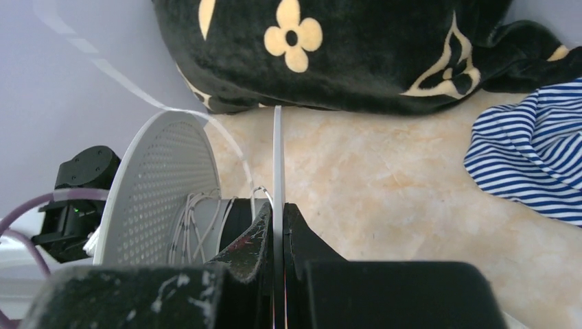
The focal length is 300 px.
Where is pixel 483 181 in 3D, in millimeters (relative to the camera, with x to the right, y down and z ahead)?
(251, 19, 384)

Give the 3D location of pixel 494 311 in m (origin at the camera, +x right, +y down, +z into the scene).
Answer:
(0.022, 0.015, 0.031)

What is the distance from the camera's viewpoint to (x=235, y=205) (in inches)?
7.12

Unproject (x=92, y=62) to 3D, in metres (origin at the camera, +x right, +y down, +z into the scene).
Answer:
(-0.439, -0.229, 0.647)

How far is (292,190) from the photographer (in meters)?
0.572

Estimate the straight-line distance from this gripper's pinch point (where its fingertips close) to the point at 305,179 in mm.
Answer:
419

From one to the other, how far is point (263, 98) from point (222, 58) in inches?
4.14

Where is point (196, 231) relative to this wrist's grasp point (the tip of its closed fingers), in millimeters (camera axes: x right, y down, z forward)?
(-50, 16, 19)

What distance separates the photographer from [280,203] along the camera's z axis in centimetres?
12.5

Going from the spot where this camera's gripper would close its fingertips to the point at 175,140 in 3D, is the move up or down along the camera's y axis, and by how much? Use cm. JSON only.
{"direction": "up", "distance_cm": 3.6}

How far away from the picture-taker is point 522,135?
0.354 m

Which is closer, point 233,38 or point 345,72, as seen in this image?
point 345,72

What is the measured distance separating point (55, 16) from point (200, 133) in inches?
24.12

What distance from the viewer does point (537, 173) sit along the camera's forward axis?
13.61 inches

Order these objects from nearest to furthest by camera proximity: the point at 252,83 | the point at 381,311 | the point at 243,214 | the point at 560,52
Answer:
the point at 381,311, the point at 243,214, the point at 560,52, the point at 252,83

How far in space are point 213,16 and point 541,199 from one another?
545 millimetres

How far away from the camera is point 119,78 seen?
2.277ft

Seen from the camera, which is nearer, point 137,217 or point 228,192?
point 137,217

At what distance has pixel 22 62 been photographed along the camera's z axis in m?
0.579

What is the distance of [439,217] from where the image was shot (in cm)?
41.2

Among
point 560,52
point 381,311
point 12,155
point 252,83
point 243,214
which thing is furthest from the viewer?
point 12,155

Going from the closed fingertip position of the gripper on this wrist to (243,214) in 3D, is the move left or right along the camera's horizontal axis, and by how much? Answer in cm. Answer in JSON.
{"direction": "left", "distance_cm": 2.4}

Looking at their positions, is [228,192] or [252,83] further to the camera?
[228,192]

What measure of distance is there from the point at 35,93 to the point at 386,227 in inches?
29.01

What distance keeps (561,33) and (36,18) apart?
0.882 meters

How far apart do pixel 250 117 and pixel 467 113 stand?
18.62 inches

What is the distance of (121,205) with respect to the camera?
117mm
